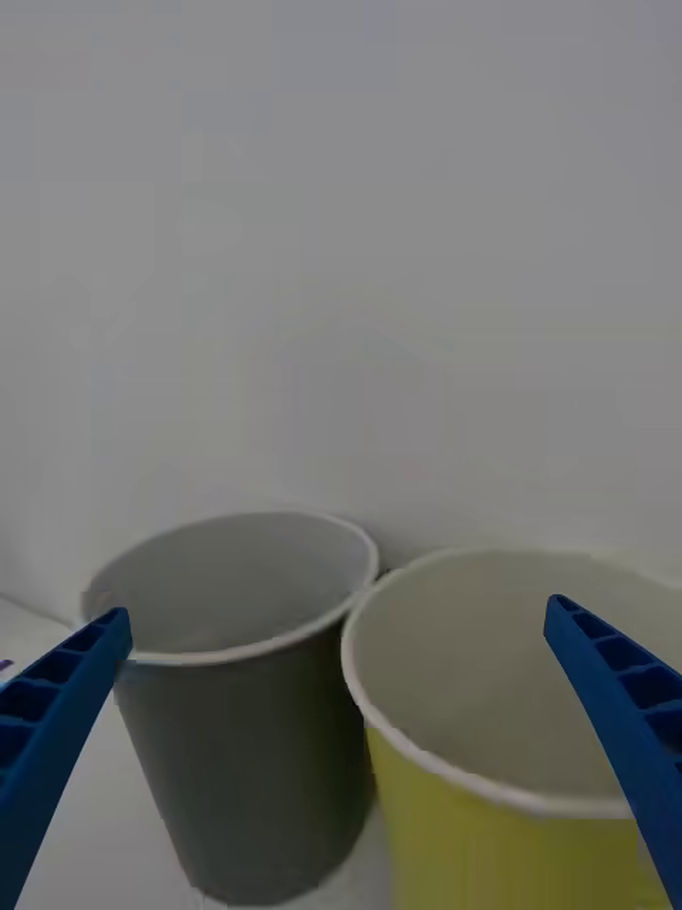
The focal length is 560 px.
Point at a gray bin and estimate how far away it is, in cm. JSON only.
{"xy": [233, 693], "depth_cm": 31.1}
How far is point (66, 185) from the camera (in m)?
0.517
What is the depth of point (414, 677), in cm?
35.5
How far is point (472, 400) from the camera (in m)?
0.384
